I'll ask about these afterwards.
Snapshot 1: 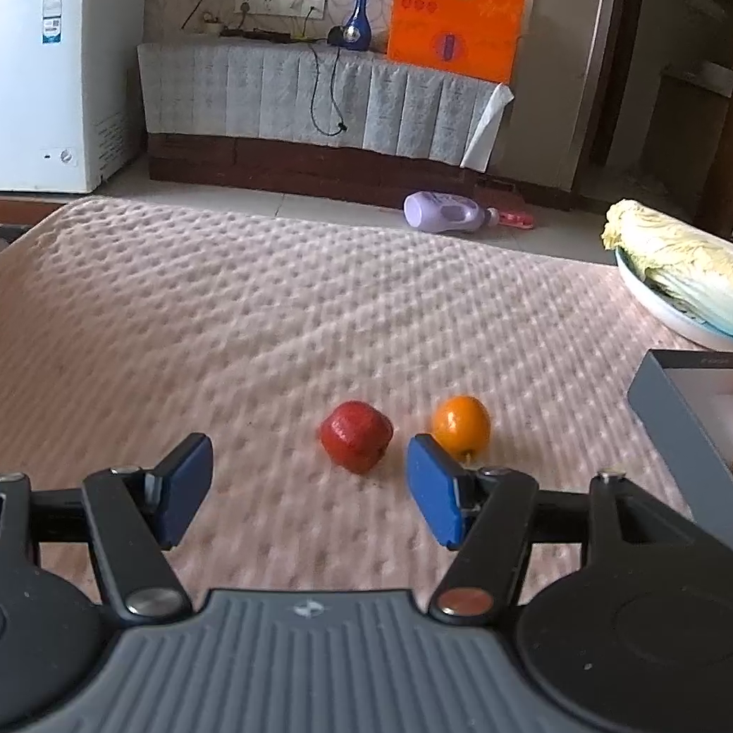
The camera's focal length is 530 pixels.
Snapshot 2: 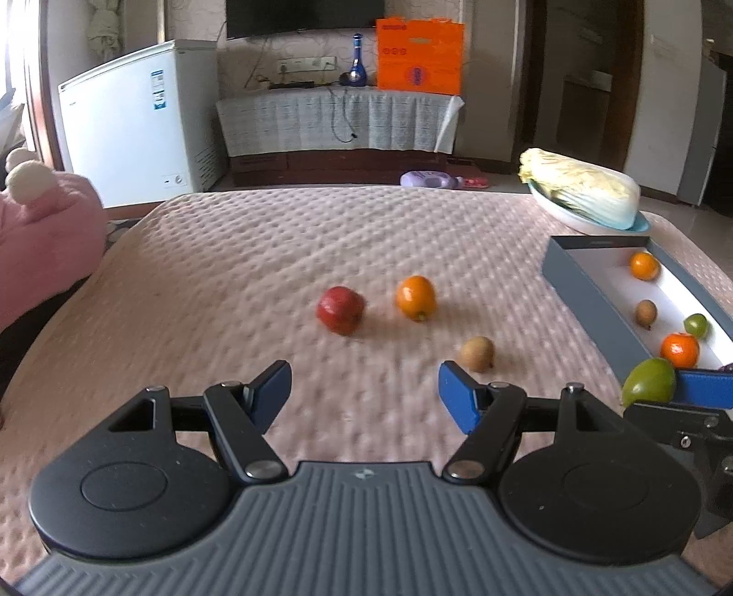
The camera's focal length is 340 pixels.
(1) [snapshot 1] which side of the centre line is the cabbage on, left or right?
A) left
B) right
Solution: B
